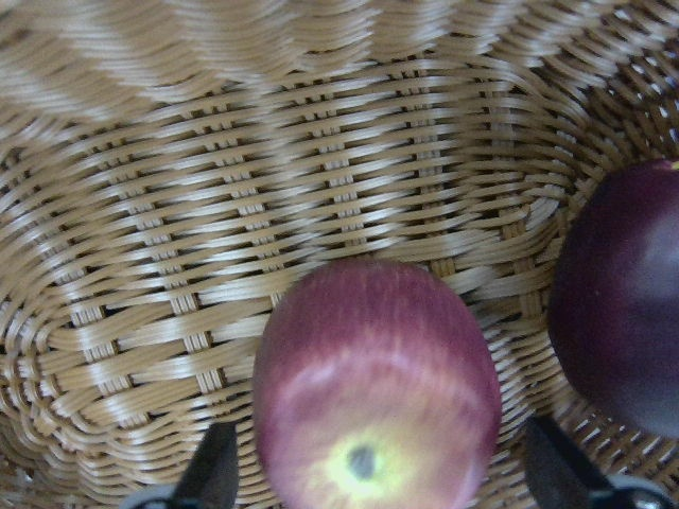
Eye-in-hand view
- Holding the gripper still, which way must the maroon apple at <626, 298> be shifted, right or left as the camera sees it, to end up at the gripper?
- Left.
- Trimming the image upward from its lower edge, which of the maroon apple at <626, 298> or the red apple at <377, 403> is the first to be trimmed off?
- The red apple.
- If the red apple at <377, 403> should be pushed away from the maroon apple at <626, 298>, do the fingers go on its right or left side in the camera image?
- Right.
